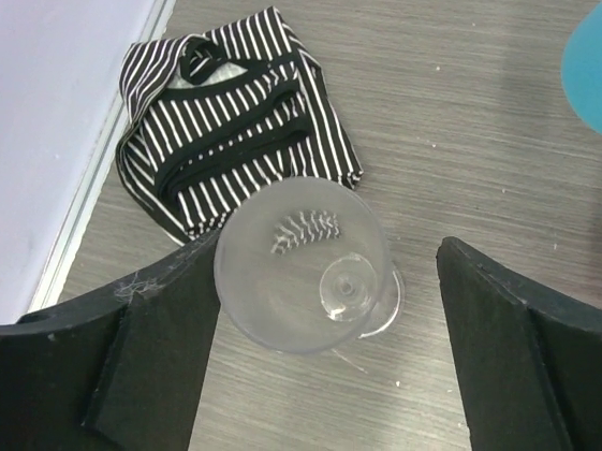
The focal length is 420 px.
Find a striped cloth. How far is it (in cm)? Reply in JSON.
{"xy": [232, 115], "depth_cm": 36.3}
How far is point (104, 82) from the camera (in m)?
0.43
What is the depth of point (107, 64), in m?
0.43
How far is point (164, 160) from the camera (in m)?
0.35
